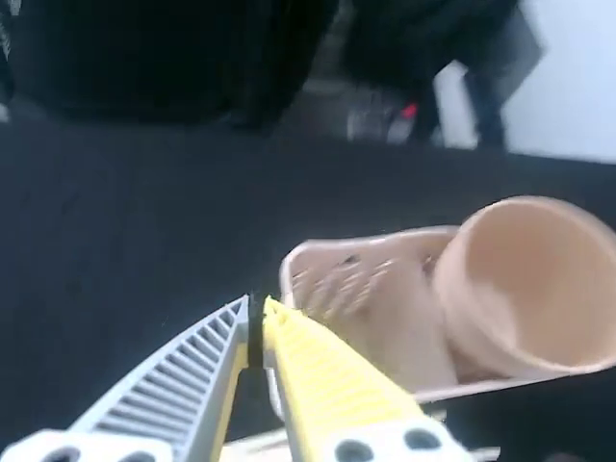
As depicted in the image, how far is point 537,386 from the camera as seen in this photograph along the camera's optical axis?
1.131 feet

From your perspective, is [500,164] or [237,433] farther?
[500,164]

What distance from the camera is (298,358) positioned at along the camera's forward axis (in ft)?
0.33

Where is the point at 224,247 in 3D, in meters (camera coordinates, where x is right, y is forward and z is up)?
(-0.060, 0.364, -0.019)

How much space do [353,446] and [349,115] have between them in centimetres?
118.6

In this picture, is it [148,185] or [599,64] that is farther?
[599,64]

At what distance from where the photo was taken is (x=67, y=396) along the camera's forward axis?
30.6cm

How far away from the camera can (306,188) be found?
15.68 inches

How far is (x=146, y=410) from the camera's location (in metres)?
0.08

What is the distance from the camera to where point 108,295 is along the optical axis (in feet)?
1.10

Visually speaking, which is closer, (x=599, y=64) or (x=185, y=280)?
(x=185, y=280)

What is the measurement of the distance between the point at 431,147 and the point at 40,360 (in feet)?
1.25

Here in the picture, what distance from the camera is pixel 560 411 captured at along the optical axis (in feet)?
1.11

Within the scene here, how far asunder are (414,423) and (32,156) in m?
0.40

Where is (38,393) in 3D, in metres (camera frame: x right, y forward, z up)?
(-0.180, 0.305, -0.117)

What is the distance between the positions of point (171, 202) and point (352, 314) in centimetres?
17.9

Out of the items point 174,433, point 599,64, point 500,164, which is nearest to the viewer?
point 174,433

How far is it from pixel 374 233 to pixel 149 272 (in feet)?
0.63

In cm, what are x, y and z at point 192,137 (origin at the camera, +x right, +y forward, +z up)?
(-9.6, 40.6, 8.1)

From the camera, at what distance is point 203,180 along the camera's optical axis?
1.274 ft

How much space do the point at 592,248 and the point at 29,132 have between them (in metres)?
0.43

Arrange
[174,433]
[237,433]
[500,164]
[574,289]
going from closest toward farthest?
[174,433] → [574,289] → [237,433] → [500,164]

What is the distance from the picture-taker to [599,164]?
0.45 metres
